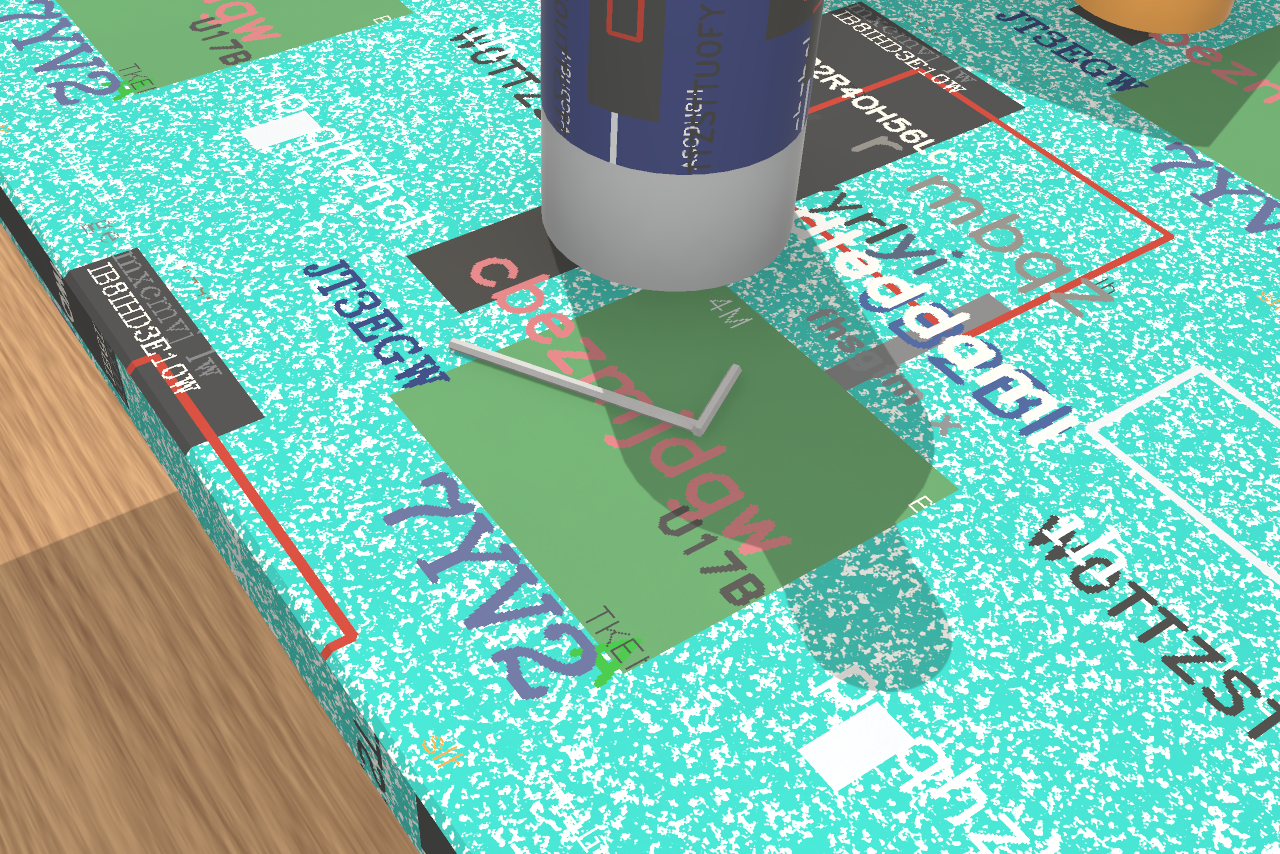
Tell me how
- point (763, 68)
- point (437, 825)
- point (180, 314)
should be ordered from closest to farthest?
point (437, 825) → point (763, 68) → point (180, 314)

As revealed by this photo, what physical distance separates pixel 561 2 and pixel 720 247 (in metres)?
0.081

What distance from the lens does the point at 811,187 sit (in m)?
0.471

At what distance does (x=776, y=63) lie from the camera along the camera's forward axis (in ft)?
1.280

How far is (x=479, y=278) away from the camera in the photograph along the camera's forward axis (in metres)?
0.432

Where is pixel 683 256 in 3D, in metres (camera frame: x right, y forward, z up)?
(0.012, 0.423, 0.048)

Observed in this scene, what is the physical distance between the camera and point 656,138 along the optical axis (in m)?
0.396

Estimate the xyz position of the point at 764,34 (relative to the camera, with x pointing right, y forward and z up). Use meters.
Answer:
(0.031, 0.381, 0.099)

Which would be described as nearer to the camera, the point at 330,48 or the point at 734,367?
the point at 734,367

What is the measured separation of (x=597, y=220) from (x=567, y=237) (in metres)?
0.017

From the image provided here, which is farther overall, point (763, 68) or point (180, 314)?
point (180, 314)

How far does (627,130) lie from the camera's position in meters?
0.397

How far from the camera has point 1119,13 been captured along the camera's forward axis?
1.805 ft

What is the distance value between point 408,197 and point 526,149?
0.145ft

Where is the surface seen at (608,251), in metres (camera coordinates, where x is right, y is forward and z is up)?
(-0.009, 0.427, 0.049)

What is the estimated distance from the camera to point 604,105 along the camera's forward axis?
0.395 metres

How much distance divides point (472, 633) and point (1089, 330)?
20.0cm

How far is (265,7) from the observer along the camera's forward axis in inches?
21.10

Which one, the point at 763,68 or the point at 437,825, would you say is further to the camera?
the point at 763,68

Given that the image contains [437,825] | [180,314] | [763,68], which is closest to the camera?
[437,825]

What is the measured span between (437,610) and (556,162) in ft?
0.464

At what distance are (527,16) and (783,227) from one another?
0.156 meters

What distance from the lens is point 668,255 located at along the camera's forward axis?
42.3 cm
